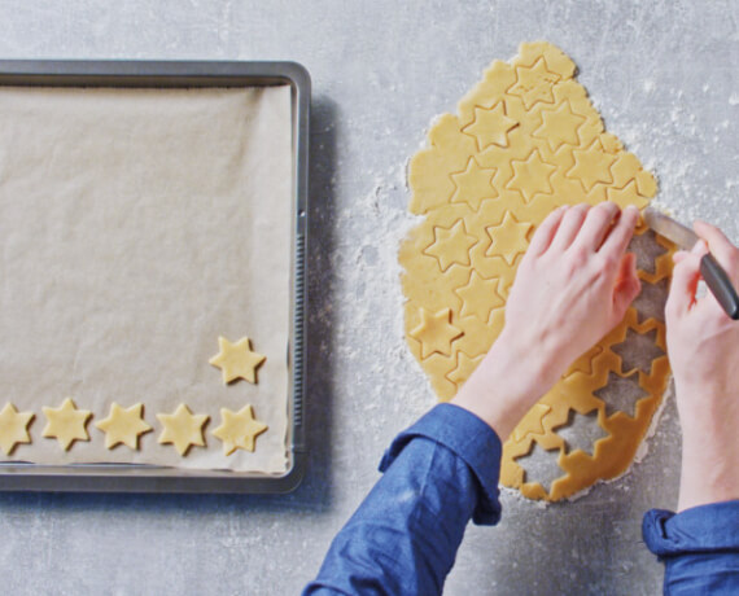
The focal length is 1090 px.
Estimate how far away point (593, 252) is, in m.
0.92
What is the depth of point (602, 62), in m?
0.99
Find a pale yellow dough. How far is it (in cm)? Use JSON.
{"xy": [489, 241], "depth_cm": 96.3}
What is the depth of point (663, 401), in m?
0.96
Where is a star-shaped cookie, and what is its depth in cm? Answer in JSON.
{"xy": [237, 360], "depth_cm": 96.0}
